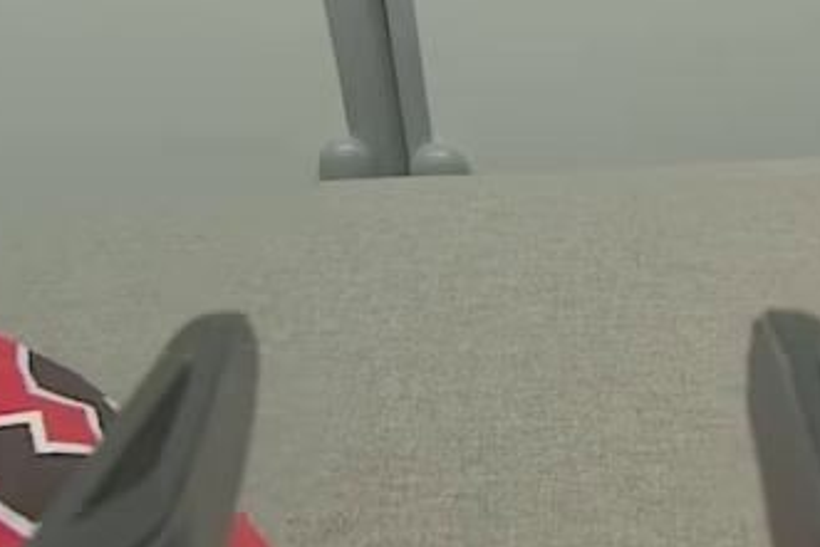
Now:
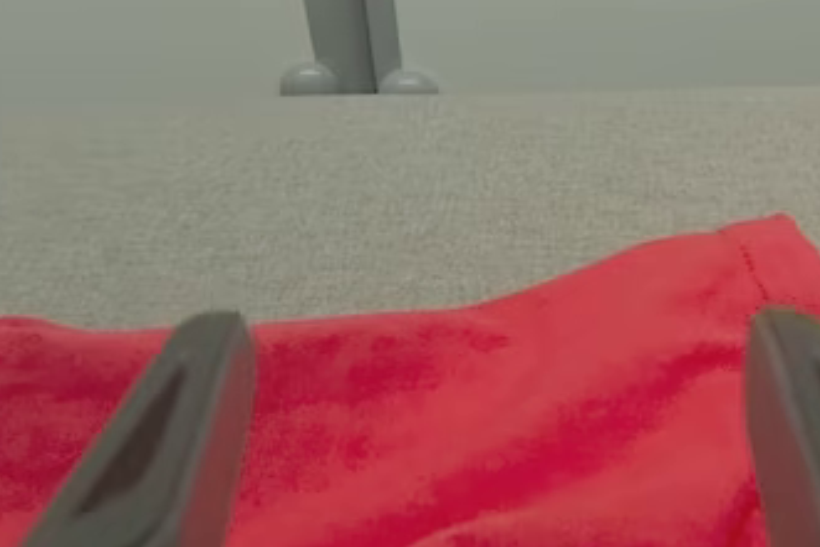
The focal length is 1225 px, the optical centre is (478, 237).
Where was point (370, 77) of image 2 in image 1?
[402, 153]
